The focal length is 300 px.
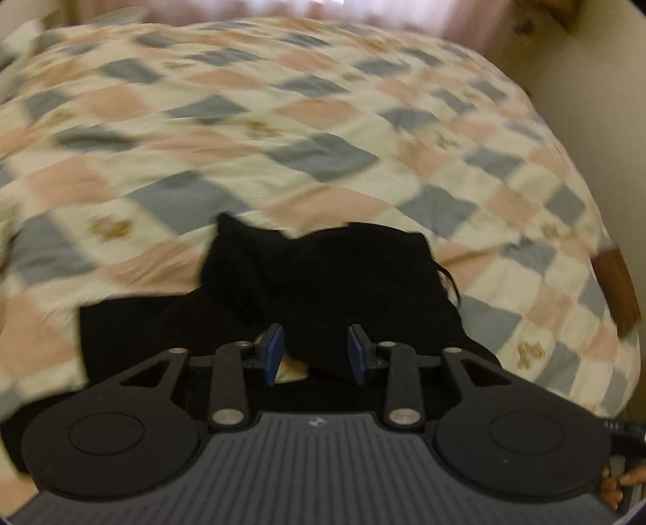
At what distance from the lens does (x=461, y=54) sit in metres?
0.942

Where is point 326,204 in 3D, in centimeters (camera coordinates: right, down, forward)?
(1.3, -8.7, 48.9)

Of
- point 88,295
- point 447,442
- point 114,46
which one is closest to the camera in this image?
point 447,442

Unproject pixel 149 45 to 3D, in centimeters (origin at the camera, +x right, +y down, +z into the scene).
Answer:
(-51.3, -64.1, 63.1)

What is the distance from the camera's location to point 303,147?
0.550 metres

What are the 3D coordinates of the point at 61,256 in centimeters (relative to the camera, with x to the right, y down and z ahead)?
(-38.0, -0.2, 32.5)

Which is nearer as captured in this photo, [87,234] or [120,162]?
[87,234]

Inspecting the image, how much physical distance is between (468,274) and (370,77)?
58.3 centimetres

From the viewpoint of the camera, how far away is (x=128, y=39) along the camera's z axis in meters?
0.605

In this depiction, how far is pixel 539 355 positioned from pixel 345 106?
649 mm

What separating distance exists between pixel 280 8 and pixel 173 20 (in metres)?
0.583

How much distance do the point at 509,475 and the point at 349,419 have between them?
3.8 centimetres

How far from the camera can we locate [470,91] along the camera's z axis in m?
0.813

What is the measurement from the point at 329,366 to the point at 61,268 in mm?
403

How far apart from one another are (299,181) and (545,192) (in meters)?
0.635

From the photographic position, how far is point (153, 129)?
0.498m

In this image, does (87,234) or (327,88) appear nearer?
(87,234)

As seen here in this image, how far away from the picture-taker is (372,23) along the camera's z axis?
1.312 m

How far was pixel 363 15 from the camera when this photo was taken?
1.264 meters

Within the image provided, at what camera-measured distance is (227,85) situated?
607mm

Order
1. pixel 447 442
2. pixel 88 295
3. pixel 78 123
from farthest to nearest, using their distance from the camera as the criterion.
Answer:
pixel 78 123 > pixel 88 295 > pixel 447 442

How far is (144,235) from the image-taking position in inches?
15.97
